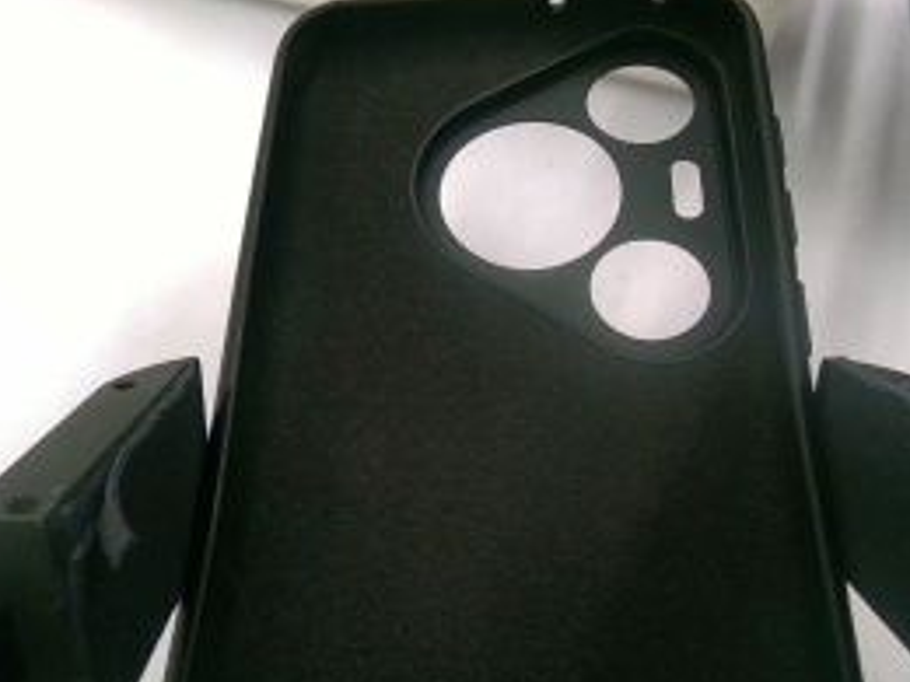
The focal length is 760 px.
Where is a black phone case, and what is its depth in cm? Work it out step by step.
Location: (523, 617)
Opposite edges: (222, 396), (806, 396)
Size in the image = 806 - 222 = 584 px
True size ≈ 7.1 cm
Distance from the camera = focal length × true size / size in the image = 760 × 7.1 / 584 = 9.2 cm
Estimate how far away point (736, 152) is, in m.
0.10
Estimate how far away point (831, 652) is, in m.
0.08
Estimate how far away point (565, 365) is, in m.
0.10
